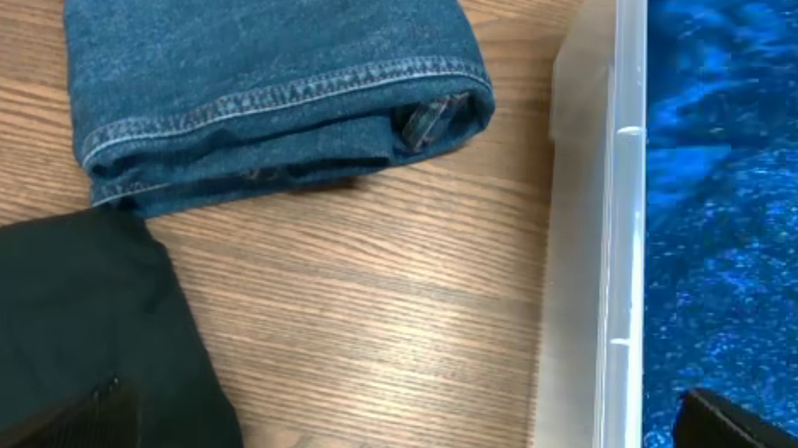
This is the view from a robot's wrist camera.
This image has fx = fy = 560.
Input: Need the left-right offset of the black cloth @ 79,349 wrt the fingertips.
Output: 14.9 cm to the left.
Input: How far ahead of the fingertips, in the direction they point, is the black cloth @ 79,349?
Output: About 12.8 cm.
